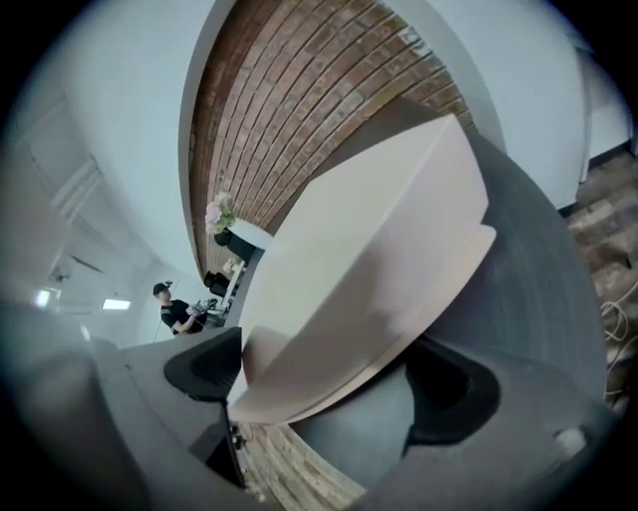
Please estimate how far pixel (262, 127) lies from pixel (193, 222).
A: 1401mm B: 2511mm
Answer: A
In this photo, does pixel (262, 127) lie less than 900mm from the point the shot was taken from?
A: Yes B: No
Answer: A
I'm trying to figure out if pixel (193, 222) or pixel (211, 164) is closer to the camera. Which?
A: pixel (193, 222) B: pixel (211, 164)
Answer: B
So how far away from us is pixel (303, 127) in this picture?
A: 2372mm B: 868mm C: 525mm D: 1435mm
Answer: C
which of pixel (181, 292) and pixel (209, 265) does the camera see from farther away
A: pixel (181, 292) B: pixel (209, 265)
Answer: A
